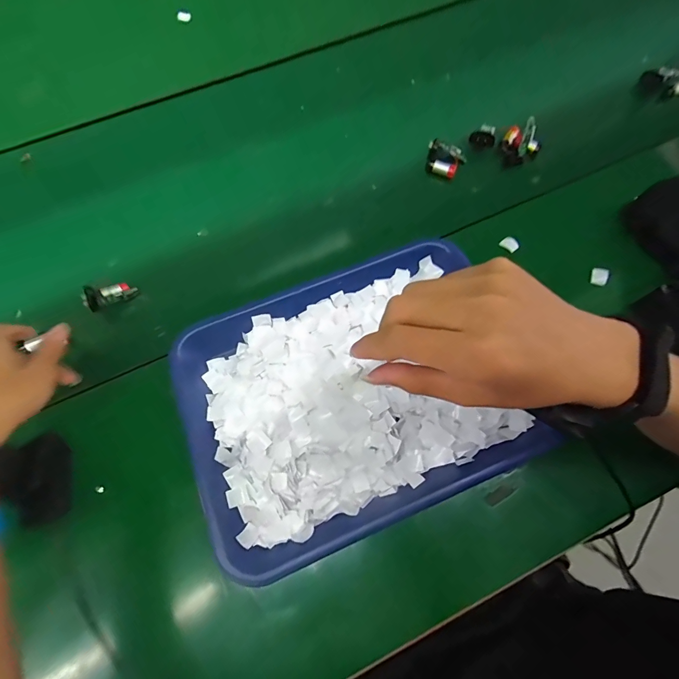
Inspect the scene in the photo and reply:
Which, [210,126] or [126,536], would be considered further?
[210,126]

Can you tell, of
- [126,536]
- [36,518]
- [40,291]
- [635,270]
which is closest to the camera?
[36,518]

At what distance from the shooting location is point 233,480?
1.123ft

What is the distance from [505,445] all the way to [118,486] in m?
0.44

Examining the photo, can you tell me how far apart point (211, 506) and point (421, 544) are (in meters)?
0.26

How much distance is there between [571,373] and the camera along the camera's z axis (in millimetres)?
192

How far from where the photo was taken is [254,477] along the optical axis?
344mm

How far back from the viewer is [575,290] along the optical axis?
537 millimetres

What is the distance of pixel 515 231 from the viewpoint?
553 millimetres

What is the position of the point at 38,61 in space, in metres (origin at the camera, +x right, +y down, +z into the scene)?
(-0.497, -0.459, 0.604)

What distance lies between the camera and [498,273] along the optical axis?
0.19 meters

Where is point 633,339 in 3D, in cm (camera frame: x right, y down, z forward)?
(16.6, 0.0, 20.6)

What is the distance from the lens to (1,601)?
0.24 metres

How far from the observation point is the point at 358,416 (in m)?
0.37

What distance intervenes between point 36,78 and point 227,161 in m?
0.32

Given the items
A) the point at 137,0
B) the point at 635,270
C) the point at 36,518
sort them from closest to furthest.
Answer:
the point at 36,518, the point at 635,270, the point at 137,0

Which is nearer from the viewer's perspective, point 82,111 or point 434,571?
point 434,571

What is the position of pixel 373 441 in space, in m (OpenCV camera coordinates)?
(0.033, 0.100, 0.359)

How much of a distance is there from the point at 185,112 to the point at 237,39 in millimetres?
153

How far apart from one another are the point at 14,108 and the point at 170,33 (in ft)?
0.95

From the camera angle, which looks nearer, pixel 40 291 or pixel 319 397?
pixel 319 397

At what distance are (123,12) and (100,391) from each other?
2.080 ft

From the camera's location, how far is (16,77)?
1.986 ft
